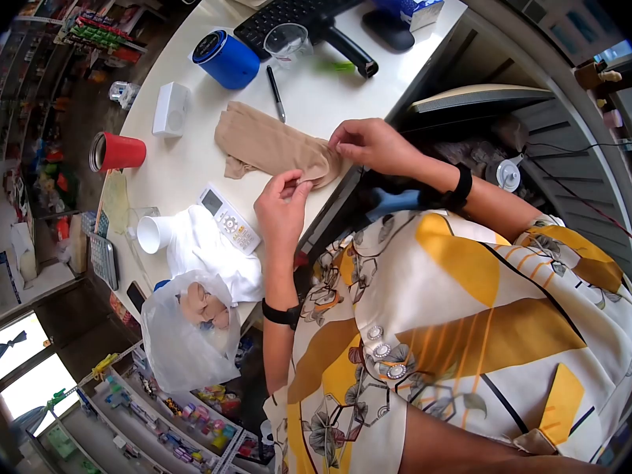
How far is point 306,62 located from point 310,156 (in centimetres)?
19.5

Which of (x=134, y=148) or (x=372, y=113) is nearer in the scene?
(x=372, y=113)

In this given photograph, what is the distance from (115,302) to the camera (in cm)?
167.8

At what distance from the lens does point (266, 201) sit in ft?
1.115

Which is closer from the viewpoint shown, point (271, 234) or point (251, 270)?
point (271, 234)

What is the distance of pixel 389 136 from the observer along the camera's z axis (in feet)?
0.979

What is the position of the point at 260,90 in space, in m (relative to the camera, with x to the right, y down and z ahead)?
(-0.103, -0.278, 0.394)

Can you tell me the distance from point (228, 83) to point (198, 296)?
423mm

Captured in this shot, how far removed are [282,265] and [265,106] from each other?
0.950ft

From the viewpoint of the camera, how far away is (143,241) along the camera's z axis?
1.344 feet

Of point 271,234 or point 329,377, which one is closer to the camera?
point 329,377

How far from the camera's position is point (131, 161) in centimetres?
44.5

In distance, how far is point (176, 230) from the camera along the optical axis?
1.470ft

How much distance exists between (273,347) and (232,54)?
50.2cm

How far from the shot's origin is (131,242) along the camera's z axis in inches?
20.82

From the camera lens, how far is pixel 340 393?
0.185 m

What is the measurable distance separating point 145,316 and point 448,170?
0.549m

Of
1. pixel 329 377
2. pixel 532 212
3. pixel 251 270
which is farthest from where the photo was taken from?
pixel 251 270

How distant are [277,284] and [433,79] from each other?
942 millimetres

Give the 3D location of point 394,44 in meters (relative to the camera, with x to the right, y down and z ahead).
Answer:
(0.144, -0.352, 0.325)

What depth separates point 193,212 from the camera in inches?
17.25

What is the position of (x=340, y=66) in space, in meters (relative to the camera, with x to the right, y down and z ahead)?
(0.044, -0.305, 0.357)

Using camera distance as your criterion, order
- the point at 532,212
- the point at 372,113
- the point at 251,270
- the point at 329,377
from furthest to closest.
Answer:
the point at 251,270 → the point at 372,113 → the point at 532,212 → the point at 329,377
